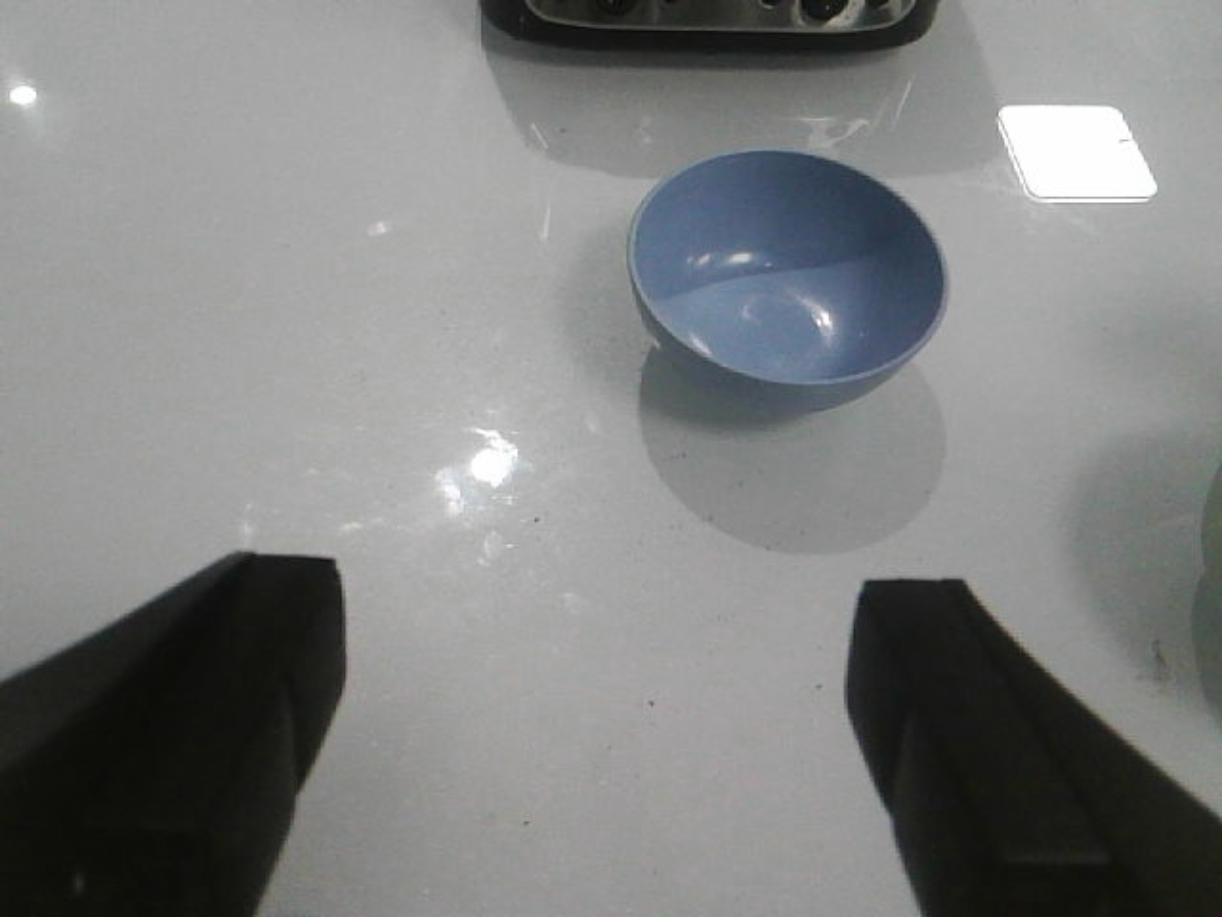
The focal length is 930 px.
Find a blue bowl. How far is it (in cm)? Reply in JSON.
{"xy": [791, 281], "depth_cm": 45.4}
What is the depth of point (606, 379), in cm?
42.6
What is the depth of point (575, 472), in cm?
39.7
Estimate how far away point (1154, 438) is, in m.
0.421
